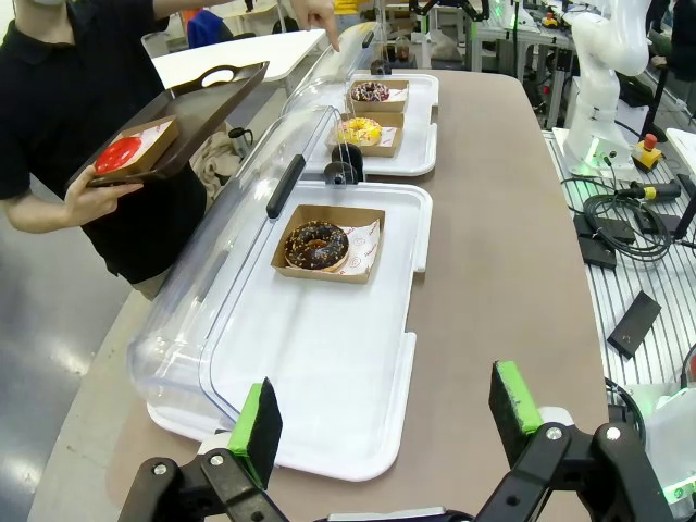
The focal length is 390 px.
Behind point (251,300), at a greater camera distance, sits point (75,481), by 573 millimeters.
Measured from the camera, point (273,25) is 3554 millimeters away.
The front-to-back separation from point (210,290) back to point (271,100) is 2474 millimeters.
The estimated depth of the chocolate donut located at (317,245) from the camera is 561 millimeters.
